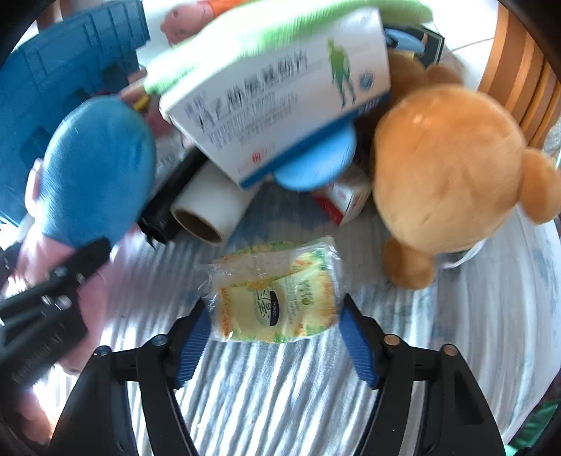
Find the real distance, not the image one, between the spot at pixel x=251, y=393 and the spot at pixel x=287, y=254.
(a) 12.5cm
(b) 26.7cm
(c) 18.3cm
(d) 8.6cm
d

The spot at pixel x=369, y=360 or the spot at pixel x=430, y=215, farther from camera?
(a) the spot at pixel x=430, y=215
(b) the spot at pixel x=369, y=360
a

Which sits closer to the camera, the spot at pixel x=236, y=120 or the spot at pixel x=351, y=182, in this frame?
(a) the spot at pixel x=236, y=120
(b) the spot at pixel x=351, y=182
a

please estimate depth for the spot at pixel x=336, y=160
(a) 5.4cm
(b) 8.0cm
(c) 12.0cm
c

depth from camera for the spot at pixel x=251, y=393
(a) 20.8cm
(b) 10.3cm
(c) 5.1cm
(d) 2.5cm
b

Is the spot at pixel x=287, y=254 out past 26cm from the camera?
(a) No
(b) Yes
a

